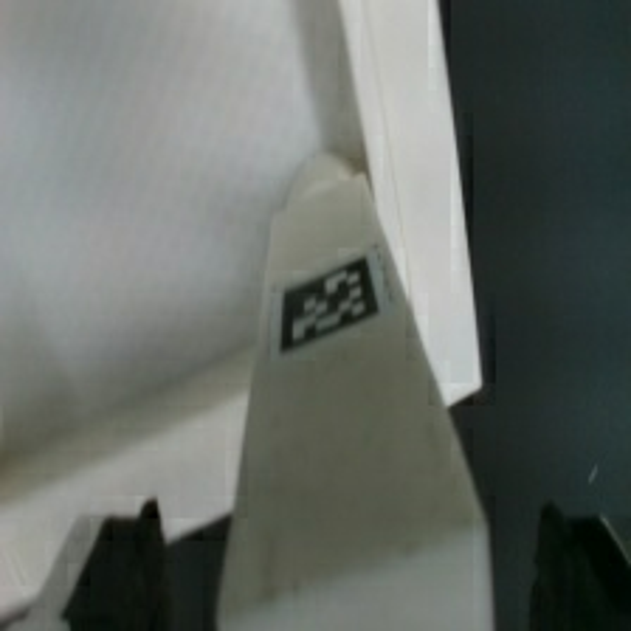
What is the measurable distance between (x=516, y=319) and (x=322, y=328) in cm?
13.4

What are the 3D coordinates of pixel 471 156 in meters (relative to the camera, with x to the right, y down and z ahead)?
(0.061, -0.035, 0.179)

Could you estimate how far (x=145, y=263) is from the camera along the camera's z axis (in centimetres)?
18.2

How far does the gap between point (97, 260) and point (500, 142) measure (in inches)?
6.47

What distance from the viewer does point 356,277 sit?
103mm

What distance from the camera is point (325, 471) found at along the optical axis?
65 mm

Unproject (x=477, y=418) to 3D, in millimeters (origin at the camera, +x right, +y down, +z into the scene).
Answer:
(73, 28, 206)

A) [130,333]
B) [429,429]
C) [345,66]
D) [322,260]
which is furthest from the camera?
[130,333]

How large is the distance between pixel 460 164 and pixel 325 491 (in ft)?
0.452

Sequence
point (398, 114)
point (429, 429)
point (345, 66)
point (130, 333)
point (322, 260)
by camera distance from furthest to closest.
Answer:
point (130, 333)
point (345, 66)
point (398, 114)
point (322, 260)
point (429, 429)

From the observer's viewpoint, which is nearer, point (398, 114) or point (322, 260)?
point (322, 260)

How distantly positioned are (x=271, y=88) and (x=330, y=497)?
0.125 meters

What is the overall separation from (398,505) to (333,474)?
0.036ft

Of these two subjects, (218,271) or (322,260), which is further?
(218,271)

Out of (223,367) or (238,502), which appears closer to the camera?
(238,502)

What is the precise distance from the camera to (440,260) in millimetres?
158

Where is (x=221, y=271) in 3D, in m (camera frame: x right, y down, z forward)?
(-0.041, -0.009, 0.184)

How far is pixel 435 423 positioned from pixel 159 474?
0.139 meters

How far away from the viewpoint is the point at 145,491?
6.94 inches

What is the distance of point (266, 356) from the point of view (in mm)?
93

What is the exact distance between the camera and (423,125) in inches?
5.81

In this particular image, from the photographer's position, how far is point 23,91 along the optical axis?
16.6 centimetres

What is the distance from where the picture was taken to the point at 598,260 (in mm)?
190
